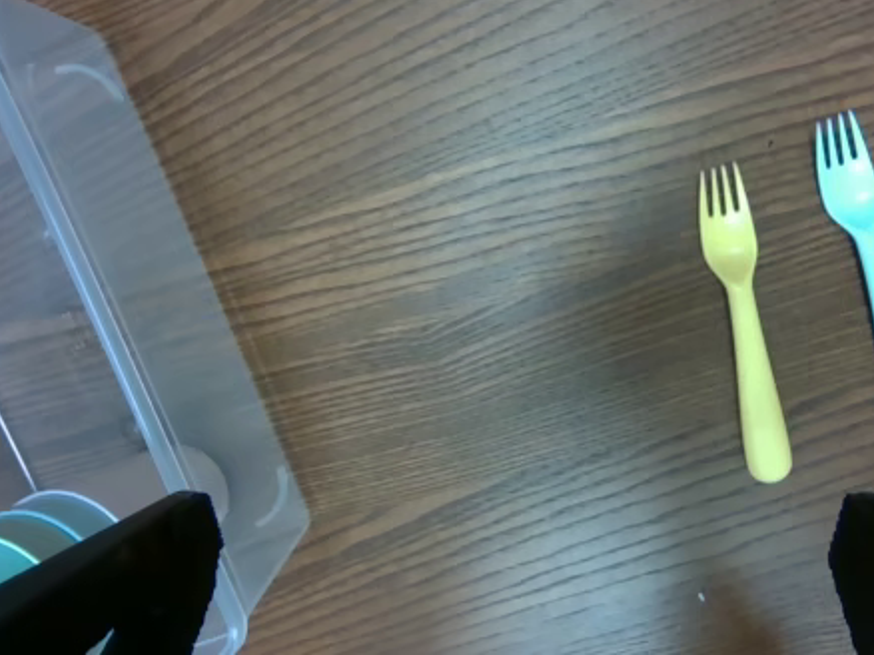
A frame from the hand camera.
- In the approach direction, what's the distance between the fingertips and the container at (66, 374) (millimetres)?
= 244
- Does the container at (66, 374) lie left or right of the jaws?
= left
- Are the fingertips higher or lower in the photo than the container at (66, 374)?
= lower
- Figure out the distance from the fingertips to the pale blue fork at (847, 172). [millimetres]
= 270
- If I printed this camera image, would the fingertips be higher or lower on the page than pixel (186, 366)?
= lower
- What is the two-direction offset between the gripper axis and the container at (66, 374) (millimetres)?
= left 261; down 126
